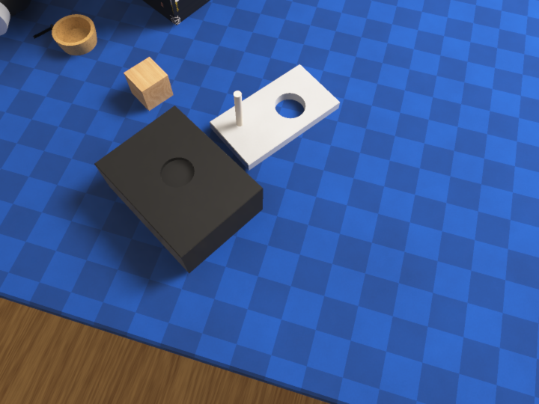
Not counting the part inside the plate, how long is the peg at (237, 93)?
Around 4 centimeters.
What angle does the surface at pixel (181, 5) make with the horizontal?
Around 90°.
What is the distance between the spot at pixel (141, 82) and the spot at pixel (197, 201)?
Around 12 centimeters.
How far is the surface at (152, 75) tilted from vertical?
Around 90°.
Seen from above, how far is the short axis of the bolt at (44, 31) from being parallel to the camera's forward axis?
Around 40°.
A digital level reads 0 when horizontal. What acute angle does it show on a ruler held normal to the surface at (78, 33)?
Around 90°.
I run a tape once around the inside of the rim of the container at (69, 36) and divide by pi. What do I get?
Around 3 centimeters.
